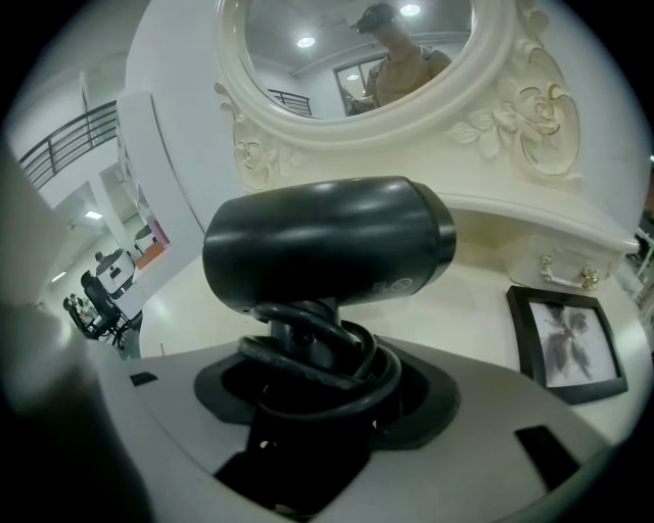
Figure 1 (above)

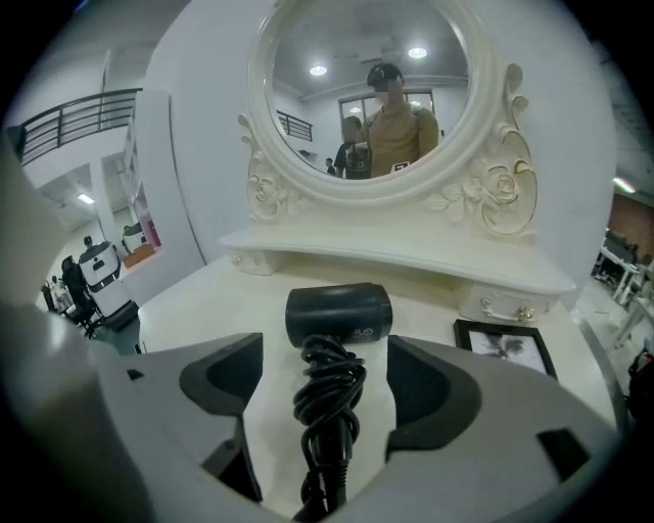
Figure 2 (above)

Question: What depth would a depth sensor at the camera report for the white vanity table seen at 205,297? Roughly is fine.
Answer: About 12 inches.

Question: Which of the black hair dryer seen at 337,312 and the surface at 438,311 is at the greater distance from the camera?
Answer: The surface at 438,311.

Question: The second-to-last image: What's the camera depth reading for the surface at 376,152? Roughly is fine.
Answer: About 8 inches.

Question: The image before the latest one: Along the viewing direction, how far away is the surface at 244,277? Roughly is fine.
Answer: About 3 inches.

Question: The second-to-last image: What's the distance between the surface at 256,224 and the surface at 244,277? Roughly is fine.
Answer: About 1 inch.

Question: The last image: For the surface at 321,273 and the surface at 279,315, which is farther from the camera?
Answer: The surface at 321,273.

